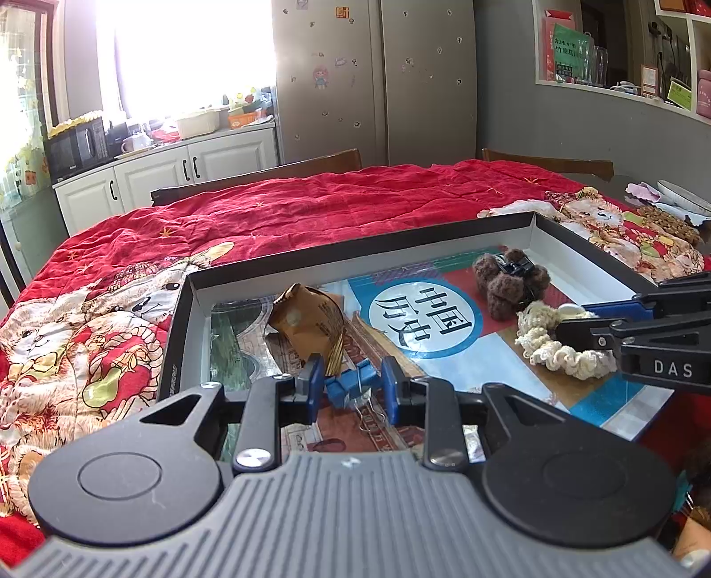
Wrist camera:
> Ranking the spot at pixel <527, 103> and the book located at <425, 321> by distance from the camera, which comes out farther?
spot at pixel <527, 103>
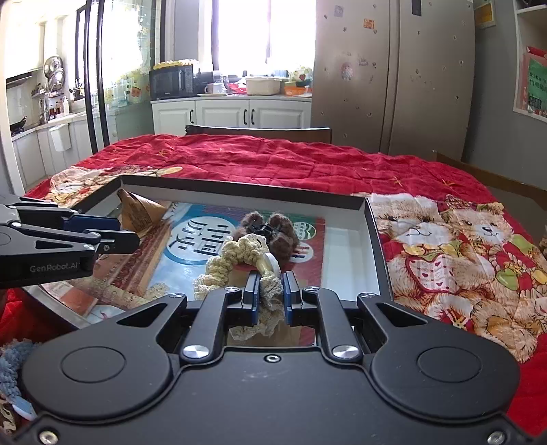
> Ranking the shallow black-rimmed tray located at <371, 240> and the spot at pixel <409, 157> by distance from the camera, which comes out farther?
spot at pixel <409, 157>
